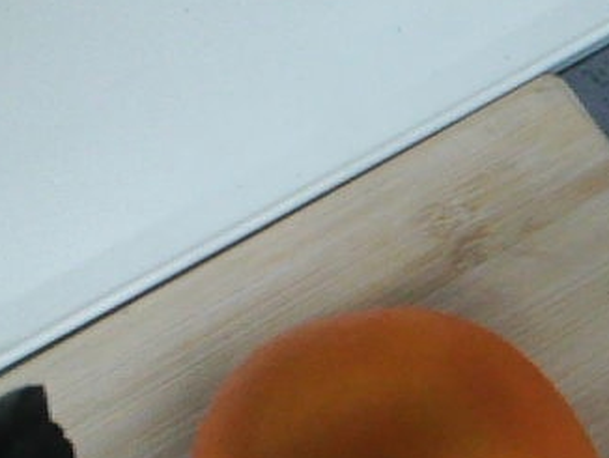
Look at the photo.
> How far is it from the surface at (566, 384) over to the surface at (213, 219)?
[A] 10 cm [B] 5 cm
[A] 10 cm
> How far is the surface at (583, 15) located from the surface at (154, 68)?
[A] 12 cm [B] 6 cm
[A] 12 cm
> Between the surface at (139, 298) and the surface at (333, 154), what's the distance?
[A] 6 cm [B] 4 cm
[A] 6 cm
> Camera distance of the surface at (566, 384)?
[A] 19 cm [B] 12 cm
[A] 19 cm
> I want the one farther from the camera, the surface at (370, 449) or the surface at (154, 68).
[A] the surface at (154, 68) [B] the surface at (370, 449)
[A] the surface at (154, 68)
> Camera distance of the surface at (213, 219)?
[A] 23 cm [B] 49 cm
[A] 23 cm
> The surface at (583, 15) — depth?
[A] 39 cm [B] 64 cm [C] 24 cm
[C] 24 cm
